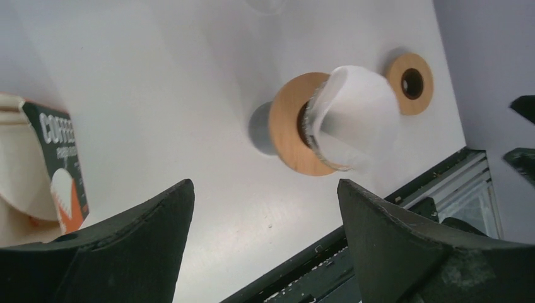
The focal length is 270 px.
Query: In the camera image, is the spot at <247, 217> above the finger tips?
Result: No.
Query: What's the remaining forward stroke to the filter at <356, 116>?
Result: Looks like 10.2 centimeters.
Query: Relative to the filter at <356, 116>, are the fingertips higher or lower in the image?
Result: The fingertips are lower in the image.
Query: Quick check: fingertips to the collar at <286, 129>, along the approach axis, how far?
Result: Roughly 12.8 centimeters.
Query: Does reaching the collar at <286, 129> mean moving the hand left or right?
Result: Right, that's it.
